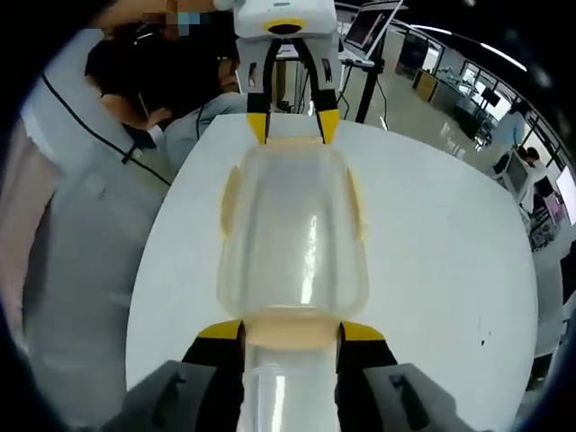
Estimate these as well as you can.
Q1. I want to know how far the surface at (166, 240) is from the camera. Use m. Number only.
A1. 0.232

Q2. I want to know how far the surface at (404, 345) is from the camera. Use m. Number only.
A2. 0.178

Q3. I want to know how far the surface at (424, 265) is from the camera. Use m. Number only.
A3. 0.228

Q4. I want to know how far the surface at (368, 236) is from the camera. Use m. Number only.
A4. 0.247

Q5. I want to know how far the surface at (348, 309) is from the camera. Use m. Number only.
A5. 0.185

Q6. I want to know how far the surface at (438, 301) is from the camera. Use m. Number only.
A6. 0.202

